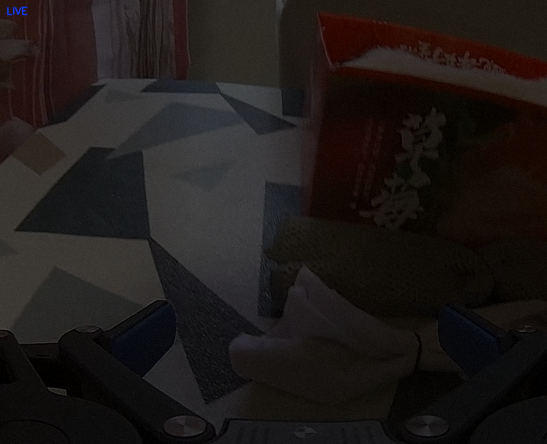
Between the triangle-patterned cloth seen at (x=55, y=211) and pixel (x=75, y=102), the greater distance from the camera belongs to pixel (x=75, y=102).
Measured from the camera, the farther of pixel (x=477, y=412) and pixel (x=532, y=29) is pixel (x=532, y=29).
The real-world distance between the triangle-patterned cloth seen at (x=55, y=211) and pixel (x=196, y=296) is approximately 14.9 cm.
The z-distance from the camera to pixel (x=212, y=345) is 21.7 cm.
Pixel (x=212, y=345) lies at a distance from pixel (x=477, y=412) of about 17.3 cm.
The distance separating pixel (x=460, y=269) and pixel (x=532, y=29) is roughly 43.2 cm.
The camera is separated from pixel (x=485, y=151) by 23.1 cm.
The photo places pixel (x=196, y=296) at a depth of 24.4 cm.
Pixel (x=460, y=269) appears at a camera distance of 24.2 cm.
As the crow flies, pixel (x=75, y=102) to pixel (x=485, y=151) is 47.6 cm.
